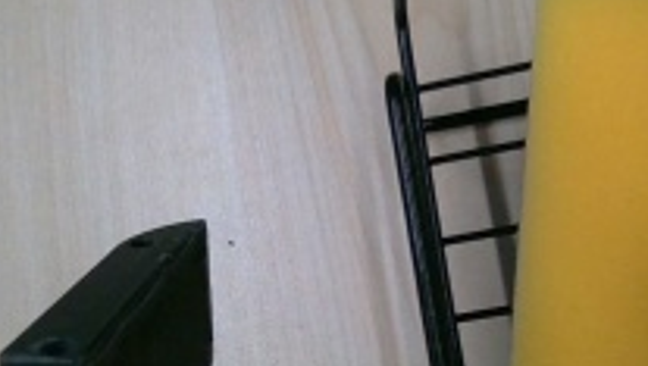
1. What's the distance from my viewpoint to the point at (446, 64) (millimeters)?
189 mm
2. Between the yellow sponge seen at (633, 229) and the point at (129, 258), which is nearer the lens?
The point at (129, 258)
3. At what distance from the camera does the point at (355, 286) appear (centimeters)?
18.5 cm
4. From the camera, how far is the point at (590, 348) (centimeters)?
10.9 cm
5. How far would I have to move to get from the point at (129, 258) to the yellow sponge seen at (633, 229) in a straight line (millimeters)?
80 mm
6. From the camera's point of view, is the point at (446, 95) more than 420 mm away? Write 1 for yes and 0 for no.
0
